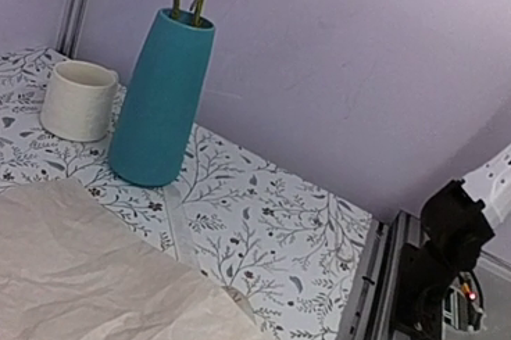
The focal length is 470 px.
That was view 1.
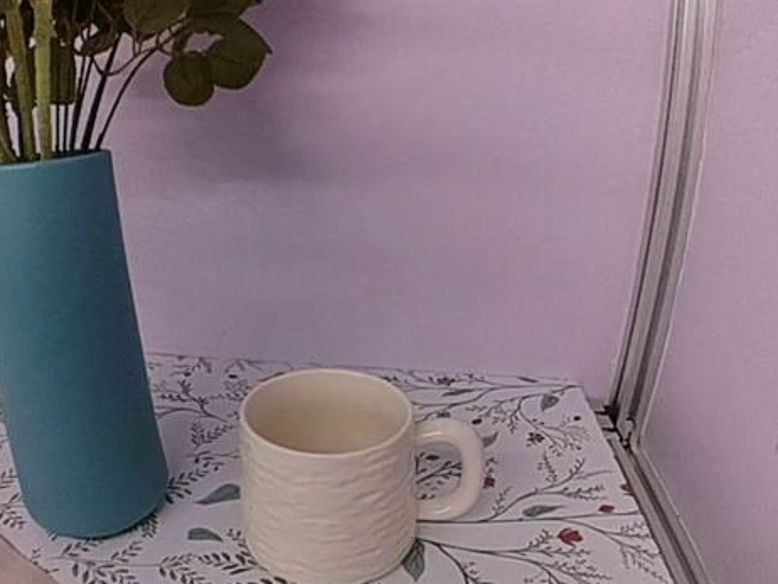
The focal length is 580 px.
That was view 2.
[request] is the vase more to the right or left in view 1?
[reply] left
